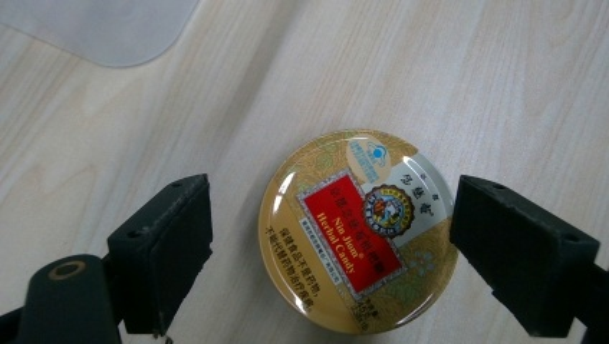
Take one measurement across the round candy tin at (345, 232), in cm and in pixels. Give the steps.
Actual size ≈ 6.6 cm
Opposite edges: (259, 240), (448, 224)
Size in pixels = sqrt((448 - 259)^2 + (240 - 224)^2) = 190 px
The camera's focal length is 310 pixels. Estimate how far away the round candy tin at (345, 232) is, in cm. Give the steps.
Depth = focal length * actual size / size in pixels = 310 * 6.6 / 190 = 10.8 cm
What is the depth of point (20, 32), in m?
0.141
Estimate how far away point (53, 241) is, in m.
0.127
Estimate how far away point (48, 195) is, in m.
0.130
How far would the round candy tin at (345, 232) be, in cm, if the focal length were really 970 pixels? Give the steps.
Depth = focal length * actual size / size in pixels = 970 * 6.6 / 190 = 33.7 cm
